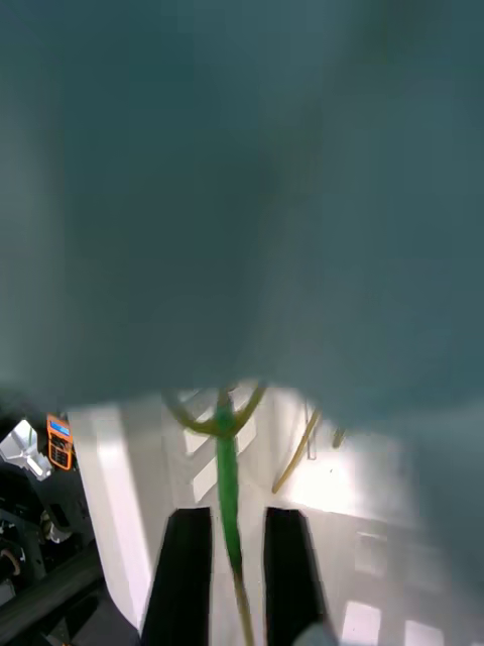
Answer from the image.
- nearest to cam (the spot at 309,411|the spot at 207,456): spot at 207,456
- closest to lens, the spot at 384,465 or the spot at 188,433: spot at 188,433
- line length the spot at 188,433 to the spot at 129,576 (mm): 61
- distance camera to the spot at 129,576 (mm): 160
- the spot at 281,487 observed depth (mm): 243
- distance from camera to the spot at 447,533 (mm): 205
